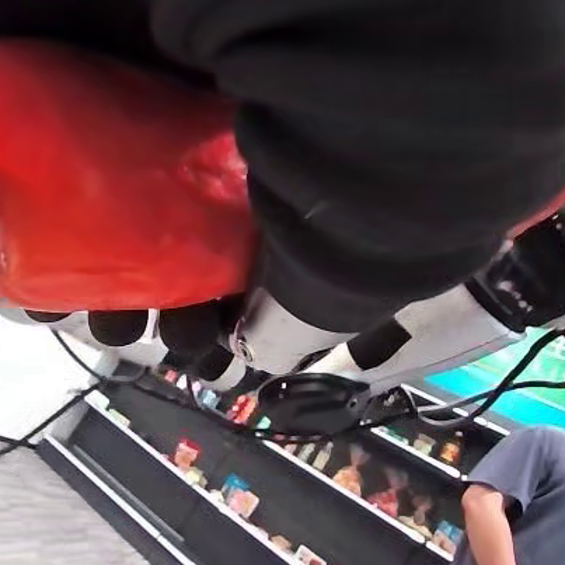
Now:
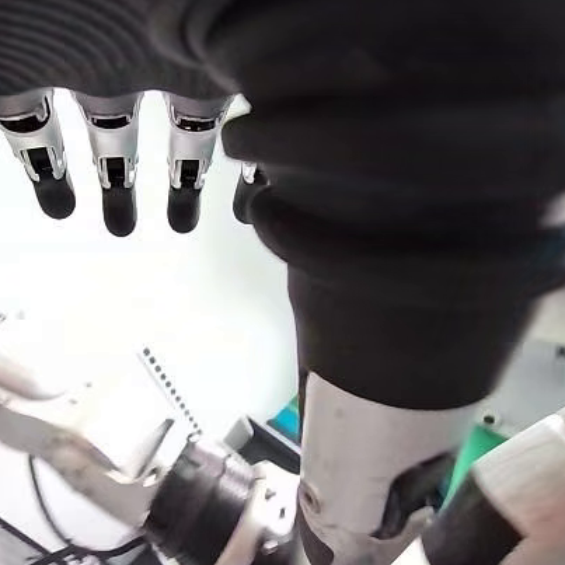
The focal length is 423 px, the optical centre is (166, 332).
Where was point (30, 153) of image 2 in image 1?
moved
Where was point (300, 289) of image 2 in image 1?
on the gripper
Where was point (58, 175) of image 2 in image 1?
moved
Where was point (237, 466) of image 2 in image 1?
moved
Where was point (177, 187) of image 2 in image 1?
moved
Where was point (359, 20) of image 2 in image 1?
on the gripper
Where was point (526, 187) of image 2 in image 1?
on the gripper
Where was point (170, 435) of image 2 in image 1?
moved
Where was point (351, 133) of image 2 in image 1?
on the gripper
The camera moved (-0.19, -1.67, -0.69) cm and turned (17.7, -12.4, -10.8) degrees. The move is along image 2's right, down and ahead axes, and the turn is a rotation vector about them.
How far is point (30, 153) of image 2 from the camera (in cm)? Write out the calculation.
Same point in image 1: it moved, so can't triangulate
Depth: about 14.0 cm
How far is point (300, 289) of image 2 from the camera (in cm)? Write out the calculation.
Same point in image 1: it moves with the camera, so can't triangulate
Depth: about 8.0 cm
